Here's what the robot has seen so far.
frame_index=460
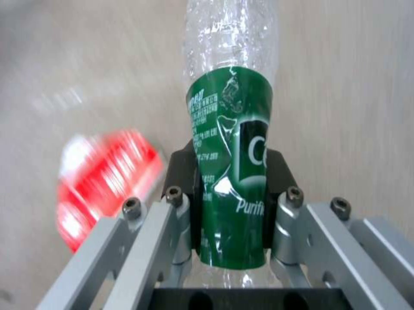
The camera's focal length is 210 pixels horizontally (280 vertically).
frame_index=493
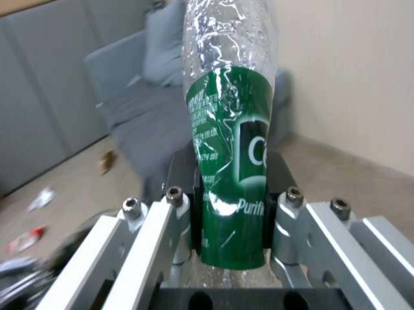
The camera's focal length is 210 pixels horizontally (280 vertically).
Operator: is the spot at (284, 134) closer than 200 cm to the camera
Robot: yes
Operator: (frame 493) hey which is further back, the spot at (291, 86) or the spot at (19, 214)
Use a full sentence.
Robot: Given the spot at (291, 86) and the spot at (19, 214), the farther one from the lens is the spot at (19, 214).
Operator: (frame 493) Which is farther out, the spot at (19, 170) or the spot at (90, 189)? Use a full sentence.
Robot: Between the spot at (90, 189) and the spot at (19, 170), the one that lies farther from the camera is the spot at (19, 170).
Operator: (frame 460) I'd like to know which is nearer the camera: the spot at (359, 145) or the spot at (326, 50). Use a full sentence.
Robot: Of the spot at (359, 145) and the spot at (326, 50), the shallower in depth is the spot at (359, 145).
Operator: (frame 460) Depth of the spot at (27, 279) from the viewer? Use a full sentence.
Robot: The spot at (27, 279) has a depth from the camera of 33.6 cm.
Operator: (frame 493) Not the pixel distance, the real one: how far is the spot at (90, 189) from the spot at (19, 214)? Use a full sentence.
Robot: The segment joining the spot at (90, 189) and the spot at (19, 214) has a length of 54.1 cm.
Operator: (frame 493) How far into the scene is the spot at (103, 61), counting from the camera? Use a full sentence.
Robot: From where the picture was taken, the spot at (103, 61) is about 170.8 cm away.
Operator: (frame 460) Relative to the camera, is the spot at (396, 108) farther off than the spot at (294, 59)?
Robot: no
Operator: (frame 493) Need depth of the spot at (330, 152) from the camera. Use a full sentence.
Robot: By my estimate, the spot at (330, 152) is 96.3 cm from the camera.
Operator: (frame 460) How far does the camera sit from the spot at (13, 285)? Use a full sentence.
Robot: From where the picture was taken, the spot at (13, 285) is about 33.9 cm away.
